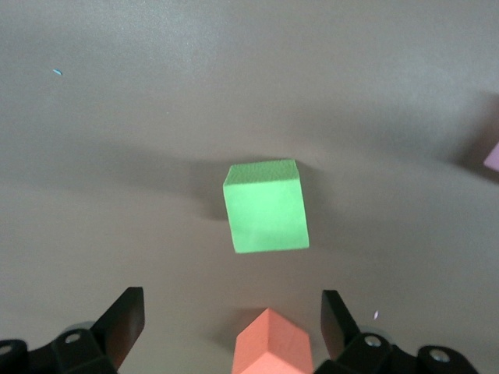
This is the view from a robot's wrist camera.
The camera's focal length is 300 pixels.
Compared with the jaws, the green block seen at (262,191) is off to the right.
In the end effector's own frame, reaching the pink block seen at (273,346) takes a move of 31 millimeters to the right, 106 millimeters down and 128 millimeters forward.
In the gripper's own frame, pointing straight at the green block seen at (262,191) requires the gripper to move up.
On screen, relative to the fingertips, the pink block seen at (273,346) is lower.
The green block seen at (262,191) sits 228 millimeters from the camera.
